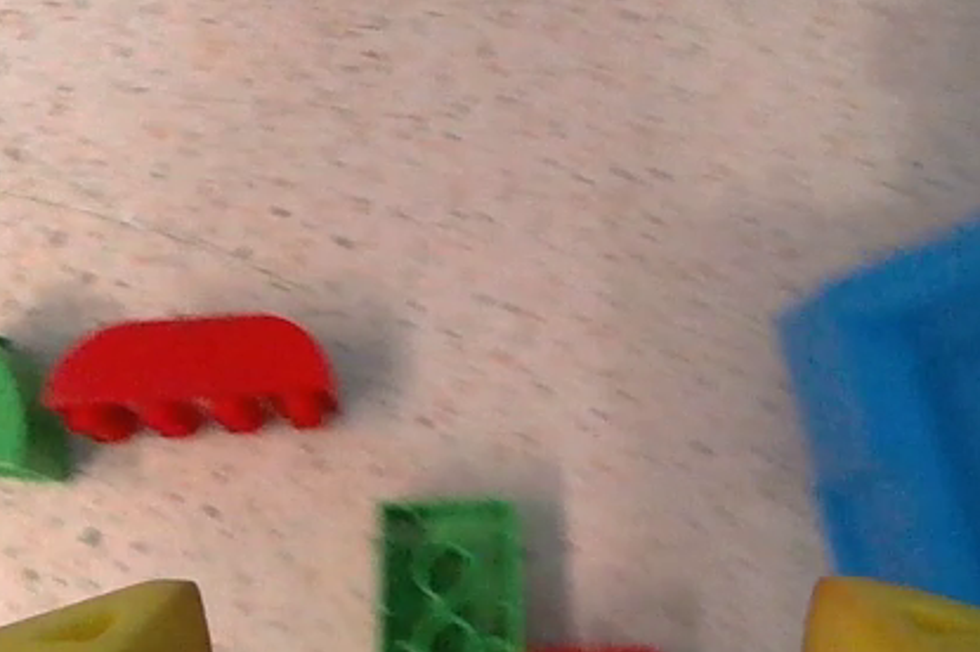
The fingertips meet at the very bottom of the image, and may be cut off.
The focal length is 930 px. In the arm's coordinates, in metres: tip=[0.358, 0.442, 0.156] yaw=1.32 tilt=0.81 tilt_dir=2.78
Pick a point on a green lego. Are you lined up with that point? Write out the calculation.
Green lego: pixel (447, 650)
Going straight down, the gripper lands at: (439, 620)
Error right in the image ~ 0.002 m
Error up in the image ~ -0.007 m
Image right, in the arm's axes = (cos(yaw), sin(yaw)) = (cos(1.32), sin(1.32)) = (0.248, 0.969)
Image up, in the arm's axes = (-sin(yaw), cos(yaw)) = (-0.969, 0.248)
Move = error right * image right + error up * image up = 0.002 * (0.248, 0.969) + (-0.007) * (-0.969, 0.248) = (0.007, 0.000) m
New position = tip + move = (0.358, 0.442) + (0.007, 0.000) = (0.365, 0.442) m
Distance to move = sqrt(0.007**2 + 0.000**2) = 0.007 m
Lined up (within 0.02 m)? 0.007 < 0.02, so yes
